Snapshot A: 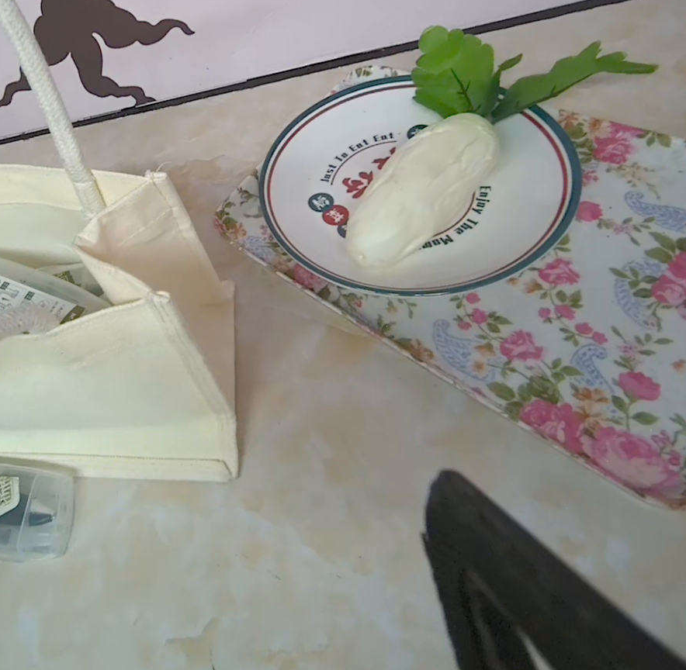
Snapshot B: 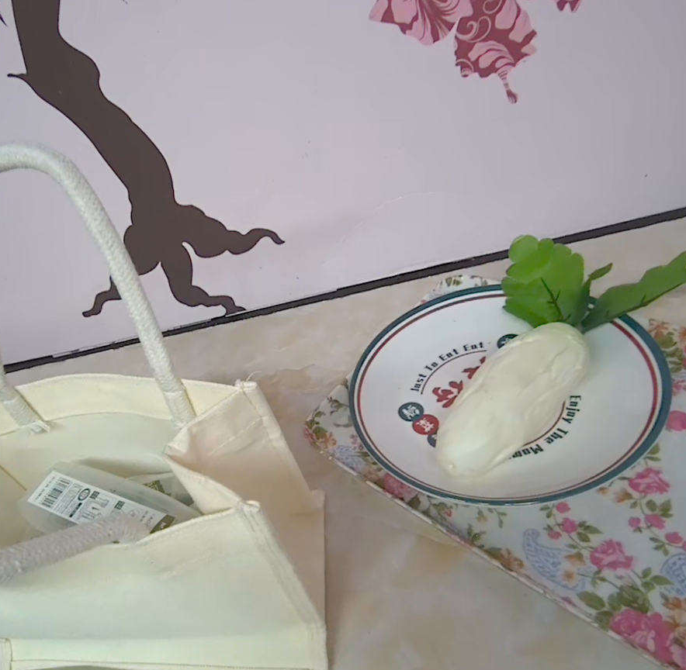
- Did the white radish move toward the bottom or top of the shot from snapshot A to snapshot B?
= bottom
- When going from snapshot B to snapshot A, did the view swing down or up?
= down
